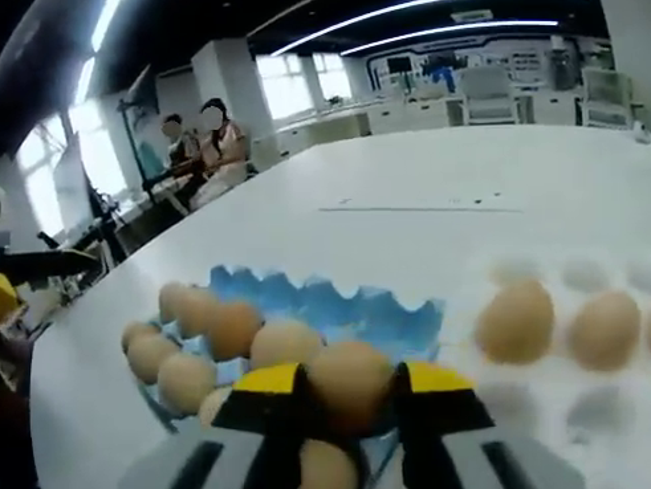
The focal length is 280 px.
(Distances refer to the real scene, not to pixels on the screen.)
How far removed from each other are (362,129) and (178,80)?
11.386 ft

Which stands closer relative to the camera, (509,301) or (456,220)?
(509,301)

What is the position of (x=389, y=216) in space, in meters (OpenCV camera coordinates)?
(0.080, -0.035, 0.346)

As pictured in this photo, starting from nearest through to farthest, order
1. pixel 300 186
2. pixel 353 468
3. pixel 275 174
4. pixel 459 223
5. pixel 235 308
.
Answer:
pixel 353 468 < pixel 235 308 < pixel 459 223 < pixel 300 186 < pixel 275 174

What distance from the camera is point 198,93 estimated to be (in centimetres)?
415.8

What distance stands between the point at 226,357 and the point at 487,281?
19.6 cm

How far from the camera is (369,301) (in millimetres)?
179

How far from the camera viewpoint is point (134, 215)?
1.726m

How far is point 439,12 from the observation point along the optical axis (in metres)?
4.028

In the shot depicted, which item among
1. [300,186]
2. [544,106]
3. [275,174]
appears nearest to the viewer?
[300,186]

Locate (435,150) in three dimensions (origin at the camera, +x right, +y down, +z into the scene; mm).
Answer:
(241, -209, 560)

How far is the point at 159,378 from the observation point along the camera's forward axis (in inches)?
5.12

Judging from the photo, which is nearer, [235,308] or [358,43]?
[235,308]

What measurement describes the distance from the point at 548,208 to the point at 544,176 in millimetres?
111

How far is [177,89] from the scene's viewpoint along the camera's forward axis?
3.866m

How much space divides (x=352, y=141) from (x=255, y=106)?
3.782 metres

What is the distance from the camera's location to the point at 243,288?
0.254 m

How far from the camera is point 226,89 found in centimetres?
348.2

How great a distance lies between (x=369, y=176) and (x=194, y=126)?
15.926 ft

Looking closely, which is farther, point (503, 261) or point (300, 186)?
point (300, 186)

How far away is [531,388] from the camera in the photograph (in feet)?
0.280

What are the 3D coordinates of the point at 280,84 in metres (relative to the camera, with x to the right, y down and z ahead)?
(-1.022, -3.359, 5.143)

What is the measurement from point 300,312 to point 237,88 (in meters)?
4.432
